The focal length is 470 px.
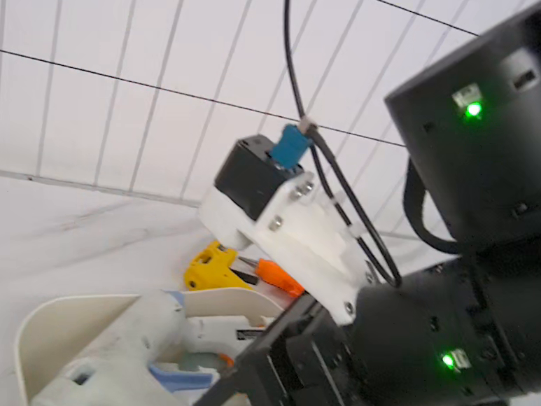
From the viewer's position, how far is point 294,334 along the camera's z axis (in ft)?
0.70

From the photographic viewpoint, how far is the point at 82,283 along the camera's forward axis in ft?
1.51

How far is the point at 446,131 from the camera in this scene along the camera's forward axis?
0.17 metres

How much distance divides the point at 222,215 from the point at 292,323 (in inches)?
2.24

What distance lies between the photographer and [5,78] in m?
0.48

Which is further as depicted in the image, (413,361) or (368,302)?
(368,302)

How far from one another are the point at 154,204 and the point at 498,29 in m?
0.50

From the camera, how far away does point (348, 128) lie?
72.4cm

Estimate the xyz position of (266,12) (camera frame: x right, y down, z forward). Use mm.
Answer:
(-12, -201, 573)

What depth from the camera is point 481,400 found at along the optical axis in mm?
188

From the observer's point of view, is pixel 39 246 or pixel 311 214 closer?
pixel 311 214

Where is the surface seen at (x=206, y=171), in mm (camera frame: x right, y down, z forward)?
(-93, -39, 666)

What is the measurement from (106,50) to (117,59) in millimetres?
17

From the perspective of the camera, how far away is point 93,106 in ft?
1.79

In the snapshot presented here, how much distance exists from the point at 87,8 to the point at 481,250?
1.468 ft

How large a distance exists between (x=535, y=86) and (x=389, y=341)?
9.6 cm

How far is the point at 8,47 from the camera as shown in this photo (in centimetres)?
46.7

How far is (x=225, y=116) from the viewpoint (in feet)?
2.06

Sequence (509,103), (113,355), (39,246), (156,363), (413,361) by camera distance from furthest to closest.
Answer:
1. (39,246)
2. (156,363)
3. (113,355)
4. (413,361)
5. (509,103)

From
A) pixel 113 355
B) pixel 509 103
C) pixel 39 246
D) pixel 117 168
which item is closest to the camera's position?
pixel 509 103

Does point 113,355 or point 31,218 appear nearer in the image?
point 113,355

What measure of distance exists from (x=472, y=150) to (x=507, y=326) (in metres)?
0.06

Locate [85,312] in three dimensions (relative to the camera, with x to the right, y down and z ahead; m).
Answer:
(-0.149, 0.084, 0.355)
